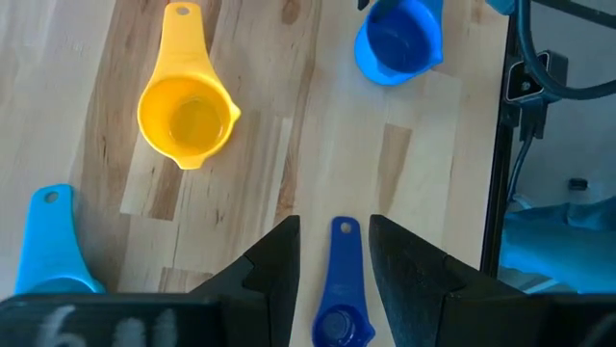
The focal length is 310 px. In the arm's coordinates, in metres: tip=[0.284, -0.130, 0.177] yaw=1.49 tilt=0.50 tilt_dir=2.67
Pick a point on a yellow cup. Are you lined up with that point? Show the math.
Yellow cup: pixel (187, 112)
Going straight down, the gripper lands at: (280, 219)
Offset right in the image ~ -0.086 m
Offset up in the image ~ 0.096 m
Image right, in the arm's axes = (cos(yaw), sin(yaw)) = (cos(1.49), sin(1.49)) = (0.081, 0.997)
Image up, in the arm's axes = (-sin(yaw), cos(yaw)) = (-0.997, 0.081)
Move = offset right * image right + offset up * image up = -0.086 * (0.081, 0.997) + 0.096 * (-0.997, 0.081) = (-0.103, -0.078) m
New position = tip + move = (0.284, -0.130) + (-0.103, -0.078) = (0.181, -0.208) m
Distance to move = sqrt((-0.103)**2 + (-0.078)**2) = 0.129 m
Lined up (within 0.02 m)? 0.129 >= 0.02, so no
